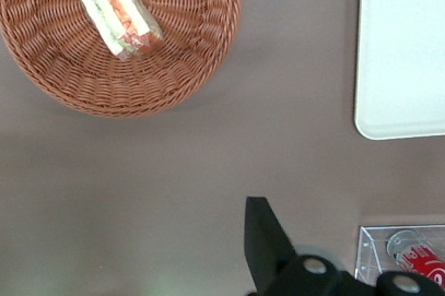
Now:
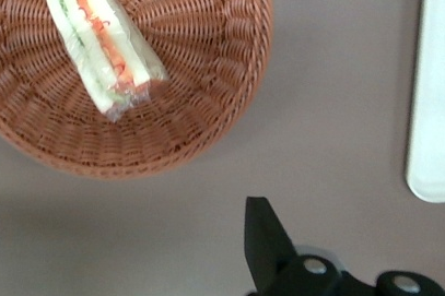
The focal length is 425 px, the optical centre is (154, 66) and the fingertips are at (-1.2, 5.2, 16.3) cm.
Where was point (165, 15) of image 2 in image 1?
out of view
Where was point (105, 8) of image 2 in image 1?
out of view
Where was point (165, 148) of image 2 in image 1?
[162, 93]
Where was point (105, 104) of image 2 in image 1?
[117, 49]
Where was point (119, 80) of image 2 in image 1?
[127, 32]
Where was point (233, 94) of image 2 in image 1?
[213, 50]
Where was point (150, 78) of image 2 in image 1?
[150, 30]
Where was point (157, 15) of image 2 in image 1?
out of view
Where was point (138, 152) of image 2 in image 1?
[141, 97]
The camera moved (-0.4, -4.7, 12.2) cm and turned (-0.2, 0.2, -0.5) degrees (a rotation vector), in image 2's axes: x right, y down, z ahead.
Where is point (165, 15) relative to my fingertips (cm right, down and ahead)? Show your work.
Match in image 1: out of view, so can't triangulate
Depth by eye ≈ 40.9 cm
Right of the camera = (x - centre x) · depth / focal length = (165 - 154) · 40.9 / 425 = 1.1 cm
Down from the camera = (y - centre y) · depth / focal length = (15 - 66) · 40.9 / 425 = -4.9 cm
Offset = (right, down, depth) - fingertips = (1.1, -4.9, 40.9) - (-1.2, 5.2, 16.3) = (2.3, -10.1, 24.6) cm
Would closing now pinch that exact spot? no
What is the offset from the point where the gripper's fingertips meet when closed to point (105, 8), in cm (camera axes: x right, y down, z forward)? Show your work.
Match in image 1: out of view, so can't triangulate
Depth by eye ≈ 34.5 cm
Right of the camera = (x - centre x) · depth / focal length = (105 - 154) · 34.5 / 425 = -4.0 cm
Down from the camera = (y - centre y) · depth / focal length = (8 - 66) · 34.5 / 425 = -4.7 cm
Offset = (right, down, depth) - fingertips = (-4.0, -4.7, 34.5) - (-1.2, 5.2, 16.3) = (-2.8, -9.9, 18.2) cm
Would closing now pinch that exact spot? no
